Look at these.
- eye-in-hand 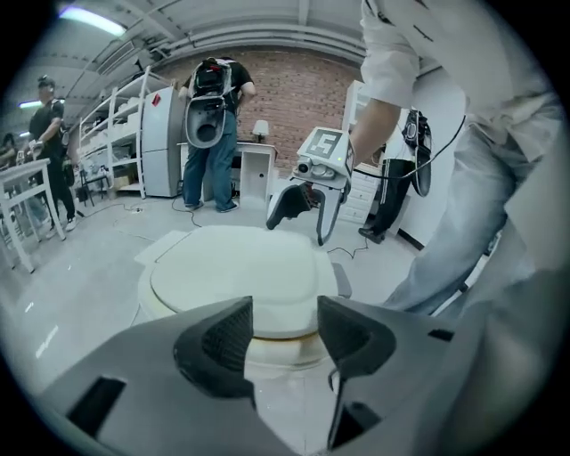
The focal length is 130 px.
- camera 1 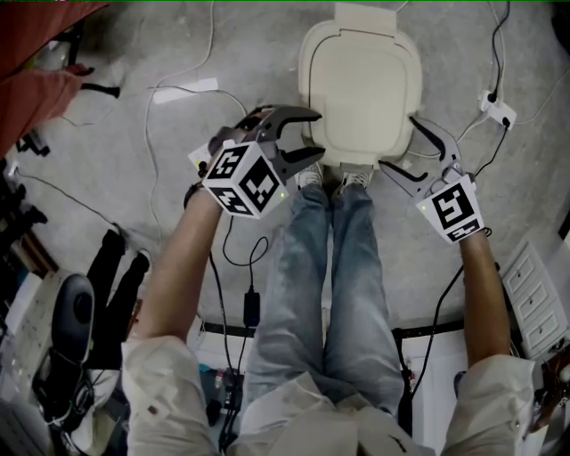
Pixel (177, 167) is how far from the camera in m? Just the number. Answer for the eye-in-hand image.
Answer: 1.52
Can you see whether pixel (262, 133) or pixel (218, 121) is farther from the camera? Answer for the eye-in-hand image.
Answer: pixel (262, 133)
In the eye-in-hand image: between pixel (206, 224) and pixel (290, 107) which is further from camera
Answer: pixel (290, 107)
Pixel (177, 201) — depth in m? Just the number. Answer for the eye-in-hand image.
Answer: 1.48
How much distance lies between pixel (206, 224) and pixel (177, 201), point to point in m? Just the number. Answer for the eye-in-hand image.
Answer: 0.88
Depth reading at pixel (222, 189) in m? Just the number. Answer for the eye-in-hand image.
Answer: 1.26
